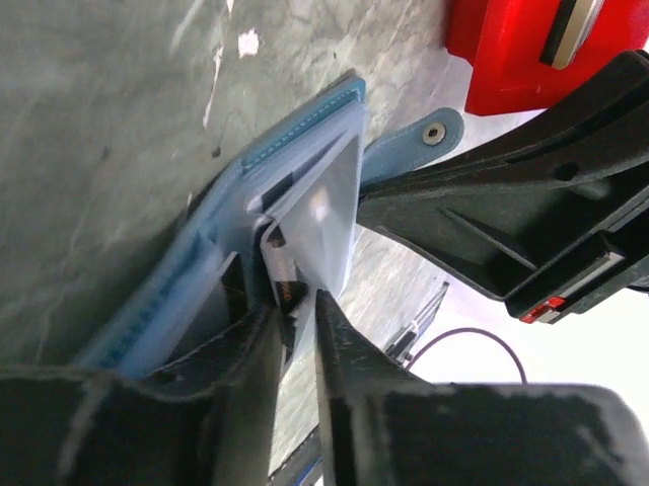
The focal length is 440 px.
Relative to the camera, the surface at (189, 338) sits at a depth of 0.11m.
The surface at (18, 109) has a depth from the camera of 0.06m.
The camera sees the surface at (203, 226) at a depth of 0.11m.
A straight line from the surface at (189, 338) to the surface at (0, 77) would be 0.07m long.
